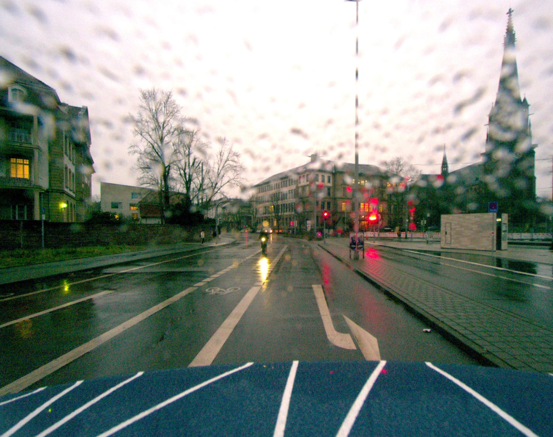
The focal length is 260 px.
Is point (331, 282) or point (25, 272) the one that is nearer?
point (331, 282)

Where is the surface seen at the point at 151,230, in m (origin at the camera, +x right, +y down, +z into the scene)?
(-13.52, 1.41, 29.70)

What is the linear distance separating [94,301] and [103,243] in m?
22.4

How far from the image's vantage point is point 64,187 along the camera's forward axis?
113 ft

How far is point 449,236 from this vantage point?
19638mm

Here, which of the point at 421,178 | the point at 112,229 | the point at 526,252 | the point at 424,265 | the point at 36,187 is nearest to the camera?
the point at 424,265

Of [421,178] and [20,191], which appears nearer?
[20,191]

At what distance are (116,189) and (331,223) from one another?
64994mm

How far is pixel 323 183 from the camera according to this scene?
261 feet

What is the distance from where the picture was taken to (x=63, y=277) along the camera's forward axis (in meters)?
10.4

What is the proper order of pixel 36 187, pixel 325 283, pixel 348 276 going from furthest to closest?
pixel 36 187 → pixel 348 276 → pixel 325 283

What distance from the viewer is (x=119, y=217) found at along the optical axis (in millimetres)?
27702

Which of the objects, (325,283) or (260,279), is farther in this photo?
(260,279)

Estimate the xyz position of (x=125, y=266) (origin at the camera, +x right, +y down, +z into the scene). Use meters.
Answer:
(-7.63, 2.49, 13.84)

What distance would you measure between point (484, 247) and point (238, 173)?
29143 millimetres

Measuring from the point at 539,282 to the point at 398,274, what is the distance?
179 inches

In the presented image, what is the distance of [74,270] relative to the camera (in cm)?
1176

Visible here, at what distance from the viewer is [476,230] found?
18.0m

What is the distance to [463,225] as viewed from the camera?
18813 mm

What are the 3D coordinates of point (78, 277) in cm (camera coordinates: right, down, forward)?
(-791, 239, 1105)

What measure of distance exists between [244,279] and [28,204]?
119 feet

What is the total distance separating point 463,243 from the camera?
18.8 metres

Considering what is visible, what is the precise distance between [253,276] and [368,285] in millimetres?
4171
